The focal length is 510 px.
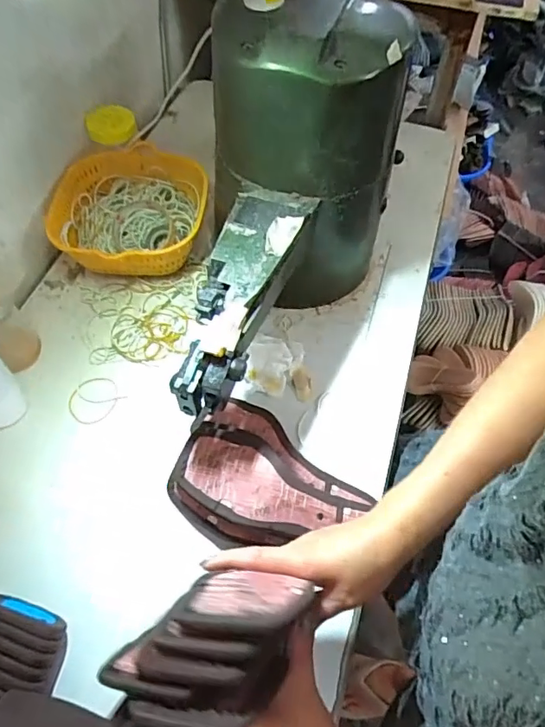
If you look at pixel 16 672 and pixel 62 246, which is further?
pixel 62 246

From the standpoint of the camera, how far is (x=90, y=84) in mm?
827

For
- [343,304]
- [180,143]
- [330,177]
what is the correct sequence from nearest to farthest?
[330,177] < [343,304] < [180,143]

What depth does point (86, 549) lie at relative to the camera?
54.4 centimetres

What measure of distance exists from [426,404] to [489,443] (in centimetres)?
81.4

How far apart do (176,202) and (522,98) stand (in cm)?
203.5

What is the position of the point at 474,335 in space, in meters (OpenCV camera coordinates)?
(0.500, -0.070, 1.256)

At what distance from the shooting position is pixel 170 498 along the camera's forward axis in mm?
560

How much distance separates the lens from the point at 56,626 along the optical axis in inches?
18.28

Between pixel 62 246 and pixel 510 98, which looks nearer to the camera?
pixel 62 246

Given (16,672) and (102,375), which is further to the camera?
(102,375)

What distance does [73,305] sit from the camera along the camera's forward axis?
0.70 meters

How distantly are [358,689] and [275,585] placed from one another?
0.88m

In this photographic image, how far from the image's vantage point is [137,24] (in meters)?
0.80

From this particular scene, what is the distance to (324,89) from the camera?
469mm

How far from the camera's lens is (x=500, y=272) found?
67.83 inches

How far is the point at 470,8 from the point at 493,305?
27.68 inches

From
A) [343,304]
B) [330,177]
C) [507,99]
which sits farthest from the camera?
[507,99]

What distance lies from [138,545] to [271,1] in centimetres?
55.9

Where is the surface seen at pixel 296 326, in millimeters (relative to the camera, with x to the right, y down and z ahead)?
(32, -50, 688)

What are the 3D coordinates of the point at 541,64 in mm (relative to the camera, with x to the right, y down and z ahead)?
(1135, -1263, 2145)

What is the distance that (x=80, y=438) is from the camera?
0.60 metres

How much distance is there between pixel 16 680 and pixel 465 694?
37.5 centimetres
